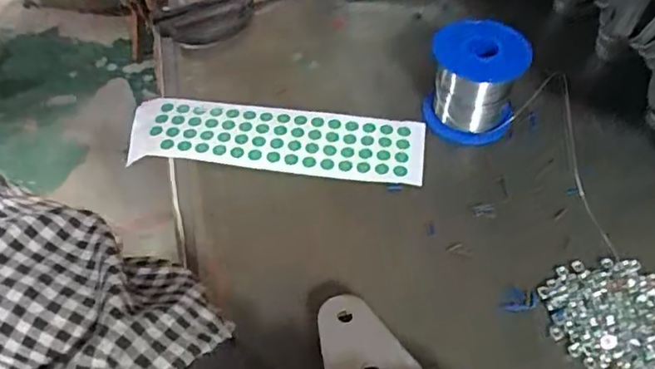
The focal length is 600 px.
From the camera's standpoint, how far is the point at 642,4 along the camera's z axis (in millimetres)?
362

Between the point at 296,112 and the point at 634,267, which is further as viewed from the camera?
the point at 296,112

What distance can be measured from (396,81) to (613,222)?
0.189 meters

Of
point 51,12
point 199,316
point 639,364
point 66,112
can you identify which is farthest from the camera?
point 51,12

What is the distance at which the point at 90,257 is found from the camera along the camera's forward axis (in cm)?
28.4

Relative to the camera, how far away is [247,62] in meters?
0.503

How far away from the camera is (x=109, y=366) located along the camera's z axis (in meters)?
0.234

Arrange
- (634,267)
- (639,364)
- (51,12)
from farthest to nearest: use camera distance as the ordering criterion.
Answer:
(51,12)
(634,267)
(639,364)

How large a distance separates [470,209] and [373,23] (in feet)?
0.694

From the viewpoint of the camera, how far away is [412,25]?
51.4 cm

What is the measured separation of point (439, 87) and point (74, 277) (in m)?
0.276

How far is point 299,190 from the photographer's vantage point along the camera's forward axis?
1.344 feet

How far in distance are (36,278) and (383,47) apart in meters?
0.334

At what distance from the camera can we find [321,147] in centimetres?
42.7

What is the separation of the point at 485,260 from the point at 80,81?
156.6 cm

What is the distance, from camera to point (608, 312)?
33.9 centimetres

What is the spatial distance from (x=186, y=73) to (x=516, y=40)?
0.871 feet

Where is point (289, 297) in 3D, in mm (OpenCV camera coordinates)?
(-23, 67, 357)

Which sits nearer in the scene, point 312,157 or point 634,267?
point 634,267

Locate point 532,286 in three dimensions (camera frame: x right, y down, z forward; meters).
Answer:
(0.123, 0.061, 0.358)

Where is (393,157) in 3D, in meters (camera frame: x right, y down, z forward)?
(0.046, -0.019, 0.420)

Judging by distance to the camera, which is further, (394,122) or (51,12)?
(51,12)

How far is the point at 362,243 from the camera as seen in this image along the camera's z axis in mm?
379
